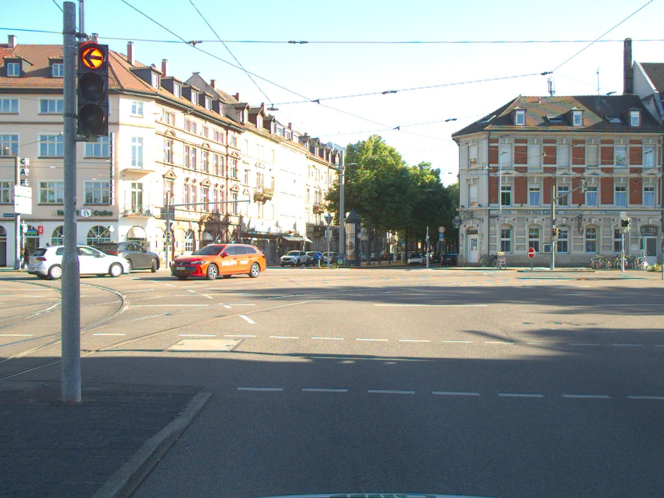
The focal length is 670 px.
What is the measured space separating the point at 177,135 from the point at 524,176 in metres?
31.9

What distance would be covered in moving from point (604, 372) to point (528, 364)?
92cm

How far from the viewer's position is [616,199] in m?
57.6

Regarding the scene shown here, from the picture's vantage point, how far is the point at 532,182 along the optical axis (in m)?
57.7

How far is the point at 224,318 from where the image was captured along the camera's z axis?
13359mm

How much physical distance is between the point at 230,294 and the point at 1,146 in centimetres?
4690

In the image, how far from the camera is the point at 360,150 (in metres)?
68.3

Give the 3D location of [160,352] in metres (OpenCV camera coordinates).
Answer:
(-2.26, 1.31, 8.89)

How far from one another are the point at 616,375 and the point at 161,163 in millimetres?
56279

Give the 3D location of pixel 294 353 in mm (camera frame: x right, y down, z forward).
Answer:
(-510, 1363, 9179)

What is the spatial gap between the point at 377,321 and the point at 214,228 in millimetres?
58909

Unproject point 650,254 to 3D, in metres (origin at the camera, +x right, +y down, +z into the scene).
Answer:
(27.72, 0.43, 57.75)

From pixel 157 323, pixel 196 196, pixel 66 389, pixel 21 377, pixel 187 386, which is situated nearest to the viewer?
pixel 66 389

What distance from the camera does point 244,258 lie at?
29568mm

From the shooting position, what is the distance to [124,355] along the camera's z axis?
28.9 feet

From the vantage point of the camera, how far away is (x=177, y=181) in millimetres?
63090

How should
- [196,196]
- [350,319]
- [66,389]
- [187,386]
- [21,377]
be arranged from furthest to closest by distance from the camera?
[196,196], [350,319], [21,377], [187,386], [66,389]

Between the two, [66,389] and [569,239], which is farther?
[569,239]

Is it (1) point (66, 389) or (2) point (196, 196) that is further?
(2) point (196, 196)

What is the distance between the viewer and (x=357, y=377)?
7.65 metres

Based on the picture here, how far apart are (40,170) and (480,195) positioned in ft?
124

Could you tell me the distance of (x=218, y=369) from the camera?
26.0 ft
